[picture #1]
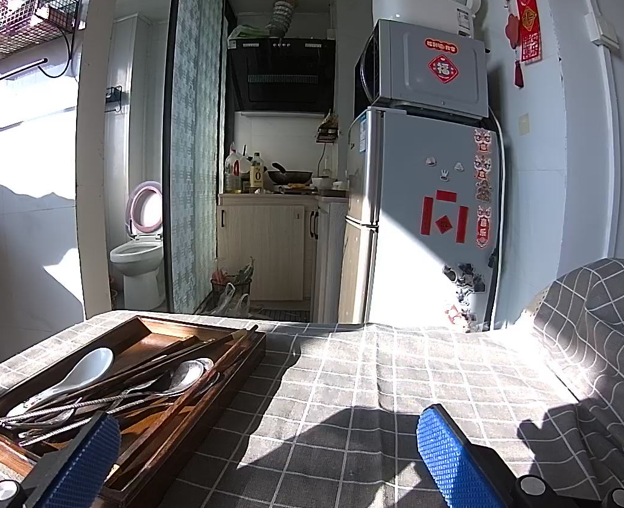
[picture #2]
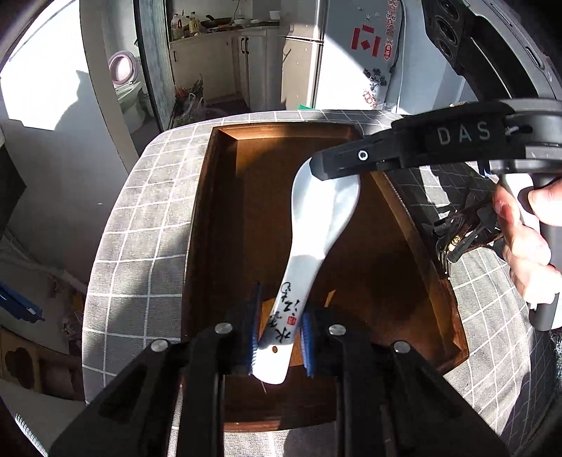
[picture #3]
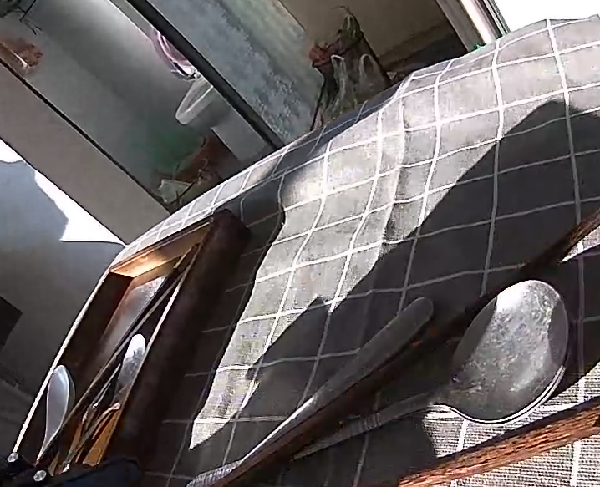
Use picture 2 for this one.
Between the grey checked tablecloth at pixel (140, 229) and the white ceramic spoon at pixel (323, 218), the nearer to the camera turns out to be the white ceramic spoon.
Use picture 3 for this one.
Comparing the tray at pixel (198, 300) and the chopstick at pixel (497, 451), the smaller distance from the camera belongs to the chopstick.
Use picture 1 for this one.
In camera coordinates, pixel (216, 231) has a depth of 224.9 cm.
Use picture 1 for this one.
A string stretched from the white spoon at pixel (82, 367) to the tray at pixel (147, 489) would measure 18.4 cm.
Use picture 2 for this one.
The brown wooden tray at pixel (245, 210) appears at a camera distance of 17.7 cm.
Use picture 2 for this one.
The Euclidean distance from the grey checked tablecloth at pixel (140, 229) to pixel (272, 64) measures 112.6 cm.
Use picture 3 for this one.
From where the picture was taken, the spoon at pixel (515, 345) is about 15.4 cm away.
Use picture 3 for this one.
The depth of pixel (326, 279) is 27.8 cm.
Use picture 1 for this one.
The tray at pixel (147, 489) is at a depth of 17.0 cm.
